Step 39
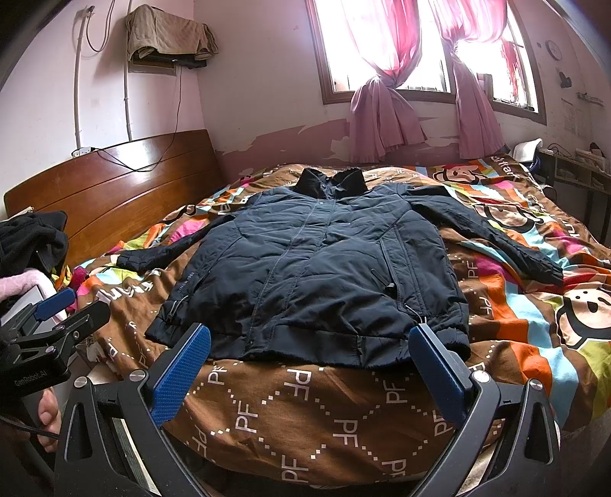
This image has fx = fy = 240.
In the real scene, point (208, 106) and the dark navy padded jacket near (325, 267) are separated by 1.751 m, point to point.
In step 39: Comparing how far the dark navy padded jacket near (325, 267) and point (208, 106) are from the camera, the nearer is the dark navy padded jacket near (325, 267).
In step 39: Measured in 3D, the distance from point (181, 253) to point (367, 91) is 1.347 m.
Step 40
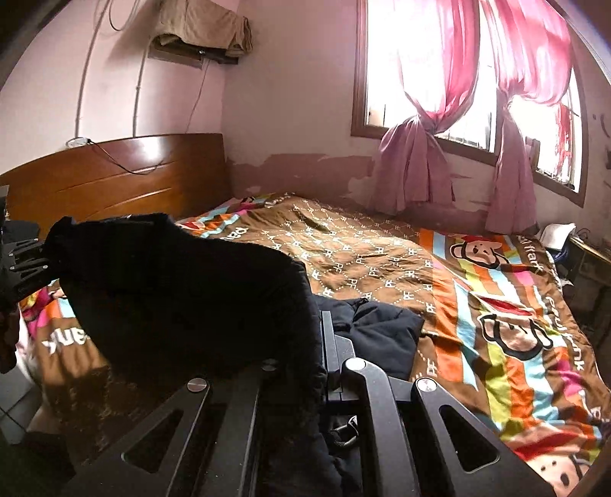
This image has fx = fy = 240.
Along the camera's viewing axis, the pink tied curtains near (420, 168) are 1.074 m out.
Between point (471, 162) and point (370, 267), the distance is 0.980 m.
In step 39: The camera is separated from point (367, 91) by 1.141 m.
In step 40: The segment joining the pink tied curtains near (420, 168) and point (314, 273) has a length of 0.869 m.
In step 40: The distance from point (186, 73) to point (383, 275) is 1.534 m.
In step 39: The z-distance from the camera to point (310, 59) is 1.122 m.
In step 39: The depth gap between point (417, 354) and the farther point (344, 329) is 0.157 m.
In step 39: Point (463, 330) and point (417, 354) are 0.169 m apart.
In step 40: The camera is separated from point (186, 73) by 0.950 m.
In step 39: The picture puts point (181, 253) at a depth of 0.601 m.
